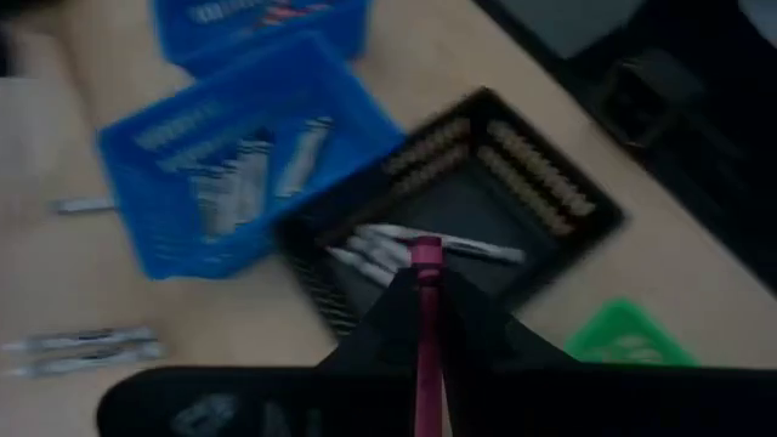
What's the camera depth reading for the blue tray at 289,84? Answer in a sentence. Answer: The camera sees the blue tray at 289,84 at a depth of 276 mm.
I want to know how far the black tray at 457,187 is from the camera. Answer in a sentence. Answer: From the viewpoint of this photo, the black tray at 457,187 is 269 mm away.
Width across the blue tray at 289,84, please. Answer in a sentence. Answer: Measured across, the blue tray at 289,84 comes to 150 mm.
